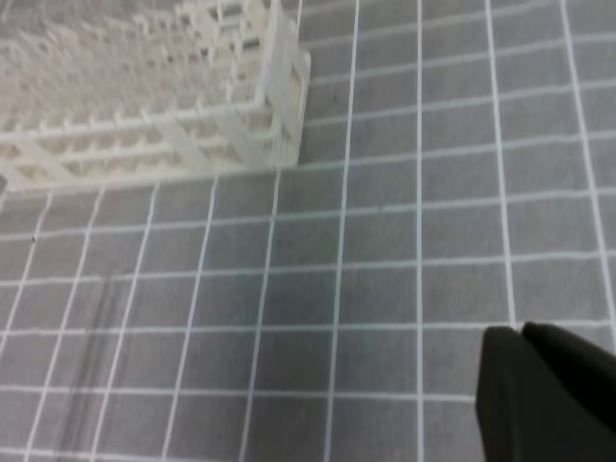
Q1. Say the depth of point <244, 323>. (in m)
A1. It's roughly 0.361 m from the lens.

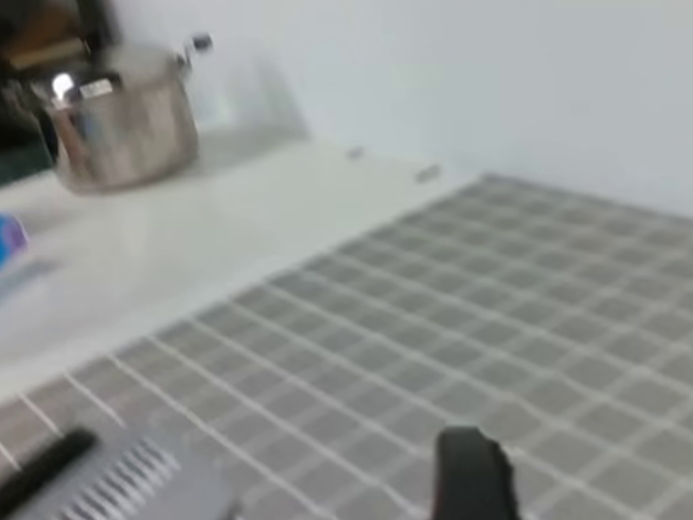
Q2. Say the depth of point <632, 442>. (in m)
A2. It's roughly 0.619 m from the lens.

